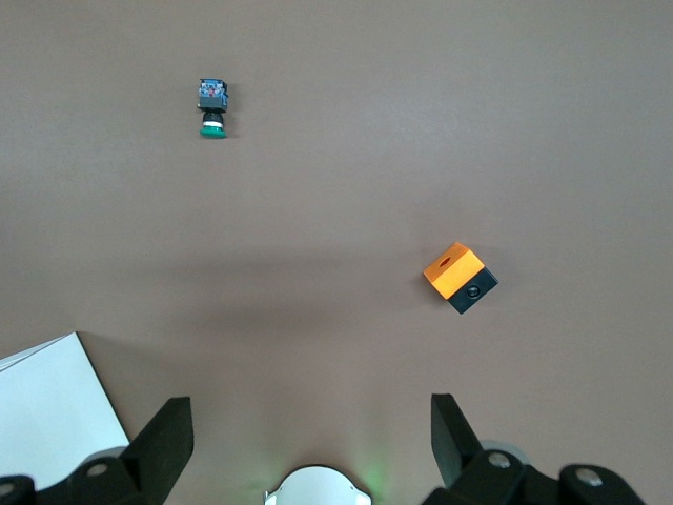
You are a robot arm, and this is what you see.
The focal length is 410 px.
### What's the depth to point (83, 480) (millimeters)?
102 millimeters.

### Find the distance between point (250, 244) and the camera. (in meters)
The camera is 0.648 meters from point (250, 244).

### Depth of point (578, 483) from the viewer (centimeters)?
Roughly 9.3 centimeters from the viewpoint.

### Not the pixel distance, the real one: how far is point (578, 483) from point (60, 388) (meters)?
Best guess: 0.718 meters.

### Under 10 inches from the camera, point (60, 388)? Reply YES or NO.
NO.

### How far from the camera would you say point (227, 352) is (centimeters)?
Estimated at 68.2 centimeters.

